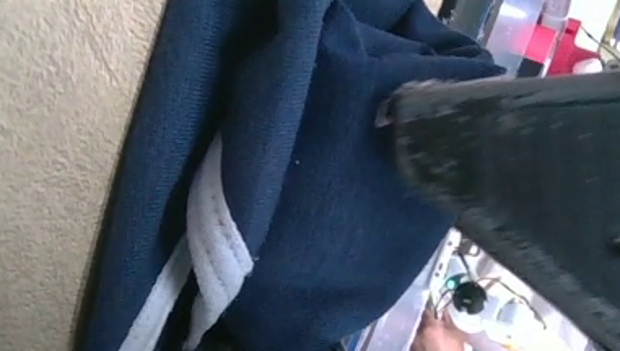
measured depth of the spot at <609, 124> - 3.6 inches.
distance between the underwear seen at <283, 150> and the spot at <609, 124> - 1.7 inches.
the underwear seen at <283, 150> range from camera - 4.1 inches.
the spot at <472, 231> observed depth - 3.9 inches.
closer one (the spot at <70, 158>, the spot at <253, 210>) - The spot at <70, 158>.
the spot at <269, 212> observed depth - 4.1 inches.
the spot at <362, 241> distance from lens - 4.7 inches.
